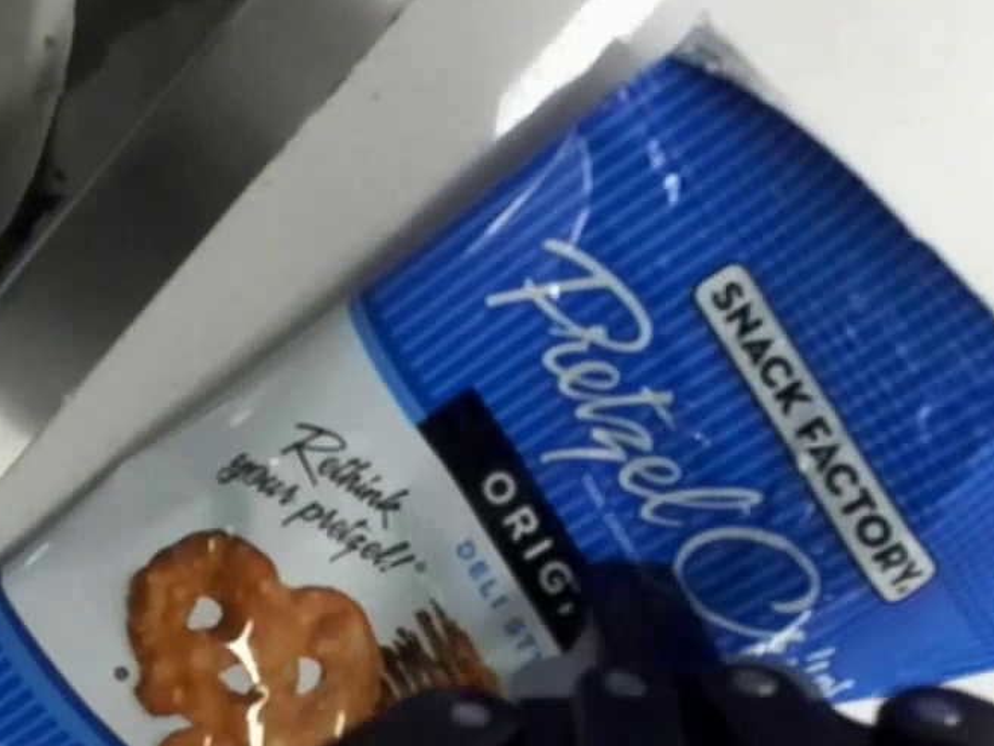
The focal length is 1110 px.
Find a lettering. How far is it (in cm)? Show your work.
Pixel: (813, 433)
Edge pixels: (711, 276), (913, 592)
Size in pixels = sqrt((913 - 711)^2 + (592 - 276)^2) = 375 px
Actual size ≈ 5.6 cm
Depth = focal length * actual size / size in pixels = 1110 * 5.6 / 375 = 16.6 cm
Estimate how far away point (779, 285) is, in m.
0.16
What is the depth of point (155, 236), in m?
0.17
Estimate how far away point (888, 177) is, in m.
0.19
